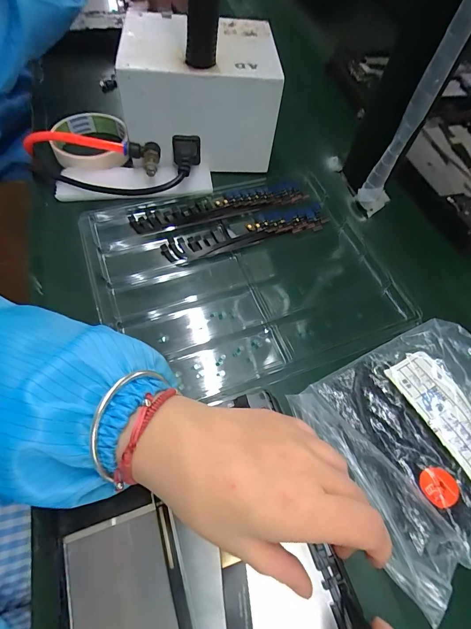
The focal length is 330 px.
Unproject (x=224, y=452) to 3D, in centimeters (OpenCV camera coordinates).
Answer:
(-0.6, 6.8, 16.6)

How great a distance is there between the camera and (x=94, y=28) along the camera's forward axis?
1.604 feet

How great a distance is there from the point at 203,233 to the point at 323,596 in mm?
293

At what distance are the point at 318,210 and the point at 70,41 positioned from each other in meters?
0.417

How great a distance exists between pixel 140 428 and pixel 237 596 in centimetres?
10.8

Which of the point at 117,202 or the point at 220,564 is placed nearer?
the point at 220,564

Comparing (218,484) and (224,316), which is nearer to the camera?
(218,484)

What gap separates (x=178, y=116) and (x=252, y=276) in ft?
0.600

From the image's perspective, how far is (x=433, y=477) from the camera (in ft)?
0.766

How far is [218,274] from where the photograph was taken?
31.5 cm

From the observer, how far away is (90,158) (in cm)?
35.6

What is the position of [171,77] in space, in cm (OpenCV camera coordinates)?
(-5.5, -20.4, 28.9)

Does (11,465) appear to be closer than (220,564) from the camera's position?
Yes

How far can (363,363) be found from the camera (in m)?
0.275

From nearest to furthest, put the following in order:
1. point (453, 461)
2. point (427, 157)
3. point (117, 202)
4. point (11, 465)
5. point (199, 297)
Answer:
1. point (11, 465)
2. point (453, 461)
3. point (199, 297)
4. point (117, 202)
5. point (427, 157)

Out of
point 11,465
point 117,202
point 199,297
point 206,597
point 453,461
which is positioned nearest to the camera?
point 11,465

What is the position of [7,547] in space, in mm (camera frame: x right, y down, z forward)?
(-229, 235, 337)

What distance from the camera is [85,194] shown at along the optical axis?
346 mm

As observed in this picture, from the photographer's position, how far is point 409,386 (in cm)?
25.9

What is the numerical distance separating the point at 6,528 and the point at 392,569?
1.190 feet

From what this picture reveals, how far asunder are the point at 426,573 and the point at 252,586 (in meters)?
0.101

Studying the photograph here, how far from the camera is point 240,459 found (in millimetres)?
164

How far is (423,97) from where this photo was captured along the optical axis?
270 mm
